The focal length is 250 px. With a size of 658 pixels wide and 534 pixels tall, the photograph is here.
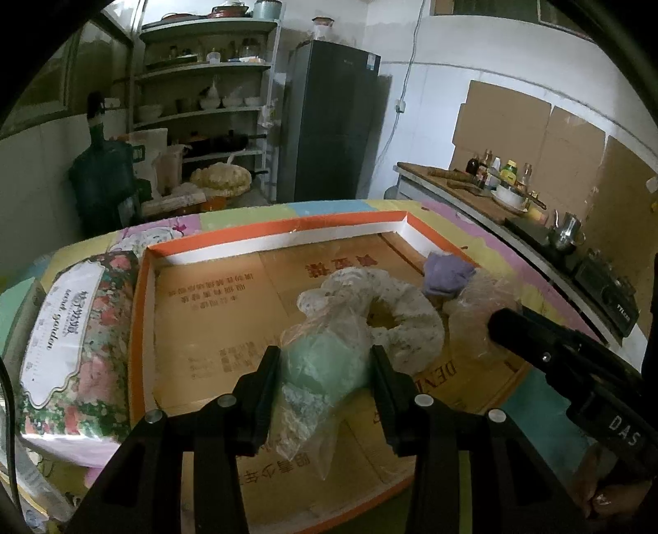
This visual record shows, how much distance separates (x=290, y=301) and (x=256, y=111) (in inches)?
78.88

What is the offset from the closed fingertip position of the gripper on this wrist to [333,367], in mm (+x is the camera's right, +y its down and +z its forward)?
(3, -1, -28)

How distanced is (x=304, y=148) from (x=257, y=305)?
1.721 meters

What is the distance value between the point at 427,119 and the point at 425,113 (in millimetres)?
50

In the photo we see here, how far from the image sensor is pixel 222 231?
211 millimetres

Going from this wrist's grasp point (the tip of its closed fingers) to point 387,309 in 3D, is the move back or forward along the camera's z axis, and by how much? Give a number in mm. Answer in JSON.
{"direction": "forward", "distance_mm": 52}

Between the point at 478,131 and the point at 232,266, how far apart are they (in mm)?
1544

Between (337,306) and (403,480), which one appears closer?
(403,480)

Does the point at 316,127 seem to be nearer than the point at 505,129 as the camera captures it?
No

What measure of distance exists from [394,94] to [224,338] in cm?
212.8

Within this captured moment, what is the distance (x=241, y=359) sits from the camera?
0.151 m

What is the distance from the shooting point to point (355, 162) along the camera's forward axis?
1882 mm

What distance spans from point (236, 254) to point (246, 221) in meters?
0.090

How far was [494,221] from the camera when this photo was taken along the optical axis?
705mm

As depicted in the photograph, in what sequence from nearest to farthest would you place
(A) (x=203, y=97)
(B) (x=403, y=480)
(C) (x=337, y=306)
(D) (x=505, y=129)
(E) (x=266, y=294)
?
1. (B) (x=403, y=480)
2. (C) (x=337, y=306)
3. (E) (x=266, y=294)
4. (D) (x=505, y=129)
5. (A) (x=203, y=97)

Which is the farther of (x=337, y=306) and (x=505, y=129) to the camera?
(x=505, y=129)

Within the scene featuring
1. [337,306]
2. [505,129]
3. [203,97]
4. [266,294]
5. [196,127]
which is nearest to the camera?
[337,306]

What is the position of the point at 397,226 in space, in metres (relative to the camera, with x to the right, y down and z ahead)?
(0.089, -0.077, 0.304)

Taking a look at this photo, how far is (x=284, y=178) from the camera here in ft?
6.192

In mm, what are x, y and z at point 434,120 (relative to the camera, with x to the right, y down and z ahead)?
(720, -1123, 1310)

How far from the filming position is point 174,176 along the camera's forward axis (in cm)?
103.5

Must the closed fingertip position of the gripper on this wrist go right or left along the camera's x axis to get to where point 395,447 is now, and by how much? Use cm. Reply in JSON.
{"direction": "right", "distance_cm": 2.2}

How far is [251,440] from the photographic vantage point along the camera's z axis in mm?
65

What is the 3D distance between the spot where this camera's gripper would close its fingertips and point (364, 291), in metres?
0.061

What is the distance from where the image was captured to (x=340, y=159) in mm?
1792

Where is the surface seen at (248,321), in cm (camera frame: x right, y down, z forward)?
(-5.7, 2.5, 17.6)

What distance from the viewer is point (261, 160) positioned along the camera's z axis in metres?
1.715
